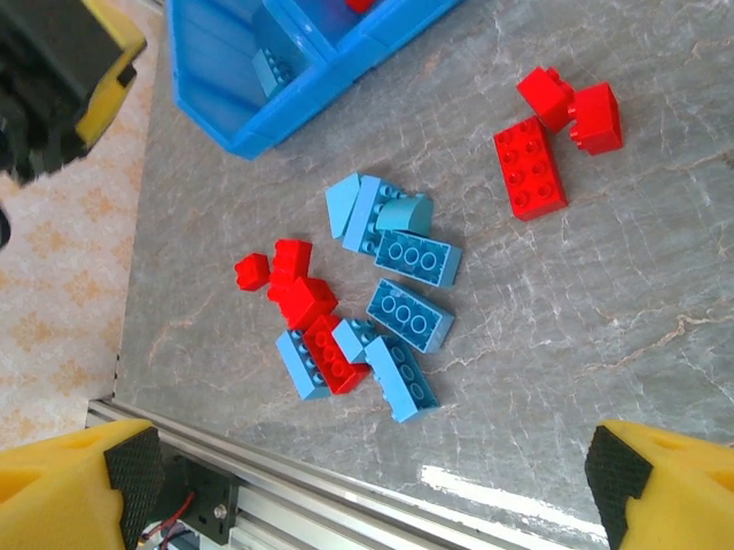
Input: Split the photo with one vertical cut so the small red lego seen at x=594, y=132 and the light blue lego seen at x=419, y=321 land in different parts: is the small red lego seen at x=594, y=132 in the right or left part?
Output: right
Input: Which direction, left or right, in the image should the light blue lego seen at x=419, y=321 be carried to place it onto the small red lego seen at x=594, y=132?
Output: right
